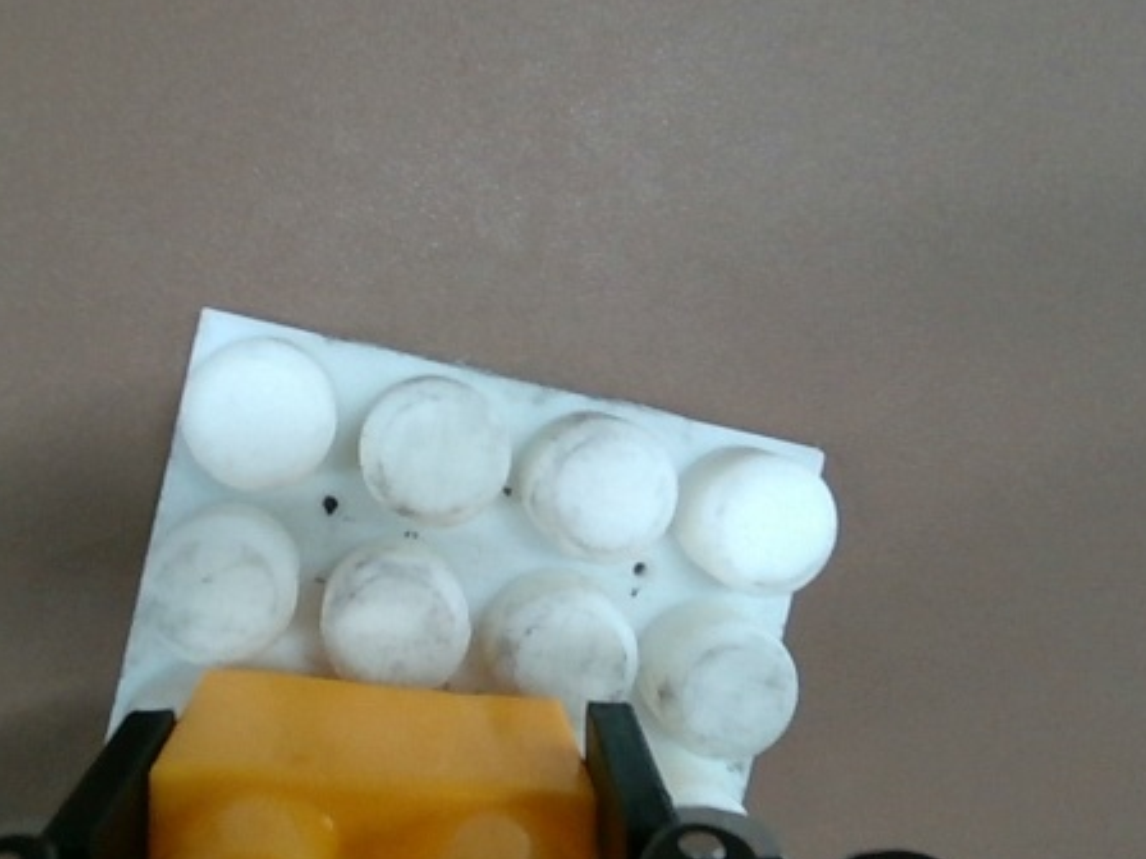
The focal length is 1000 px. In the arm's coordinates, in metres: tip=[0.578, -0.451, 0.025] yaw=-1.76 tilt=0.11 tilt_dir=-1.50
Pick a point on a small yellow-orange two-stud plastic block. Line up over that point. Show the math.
Small yellow-orange two-stud plastic block: at (367, 824)
Spot straight below the gripper: (383, 748)
Gap right in the image ≈ -0.004 m
Gap up in the image ≈ 0.002 m
Image right, in the arm's axes = (cos(yaw), sin(yaw)) = (cos(-1.76), sin(-1.76)) = (-0.188, -0.982)
Image up, in the arm's axes = (-sin(yaw), cos(yaw)) = (0.982, -0.188)
Move = gap right × image right + gap up × image up = -0.004 × (-0.188, -0.982) + 0.002 × (0.982, -0.188) = (0.003, 0.004) m
Target = tip + move = (0.578, -0.451) + (0.003, 0.004) = (0.581, -0.447) m
Length of the move = √(0.003² + 0.004²) = 0.005 m
Lined up before the move (within 0.02 m)? 0.005 < 0.02, so yes
